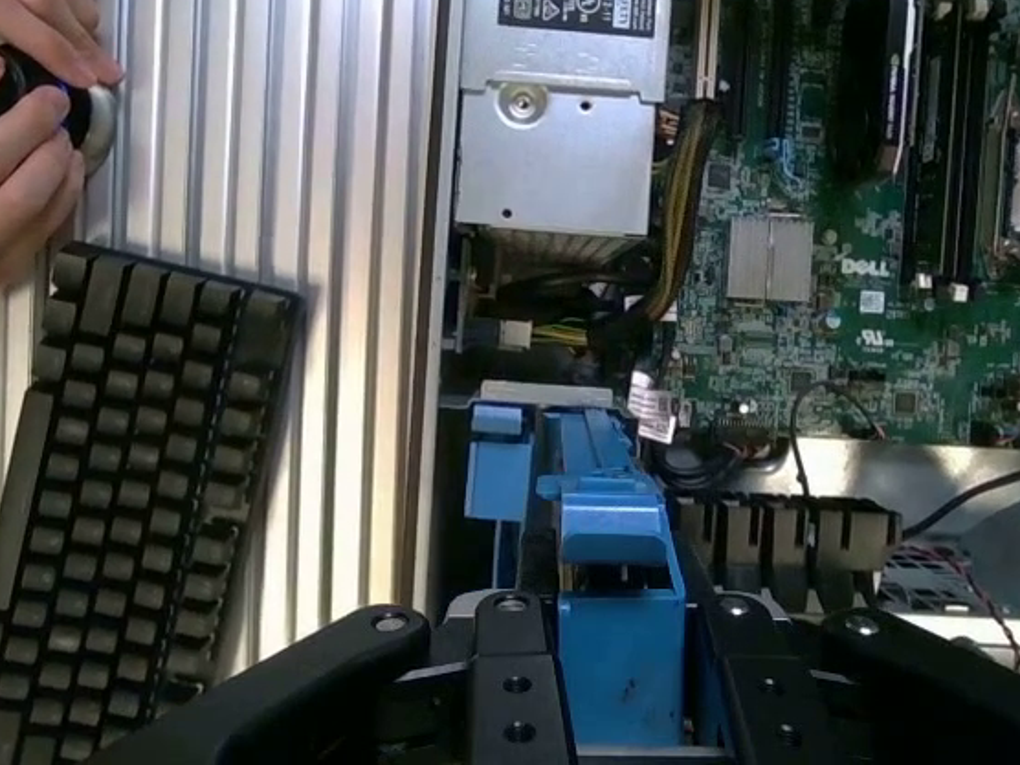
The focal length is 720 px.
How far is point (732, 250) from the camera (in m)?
0.378
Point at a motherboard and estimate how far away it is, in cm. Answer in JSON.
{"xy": [925, 250], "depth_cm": 37.0}
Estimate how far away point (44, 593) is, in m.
0.368
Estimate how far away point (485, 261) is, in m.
0.272
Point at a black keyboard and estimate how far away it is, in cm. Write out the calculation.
Position in the image: (151, 406)
Opposite edges: (2, 498), (237, 552)
Apparent size = sqrt((237 - 2)^2 + (552 - 498)^2) = 241 px
Real size ≈ 12.1 cm
Distance from the camera = focal length * real size / apparent size = 720 * 12.1 / 241 = 36.1 cm
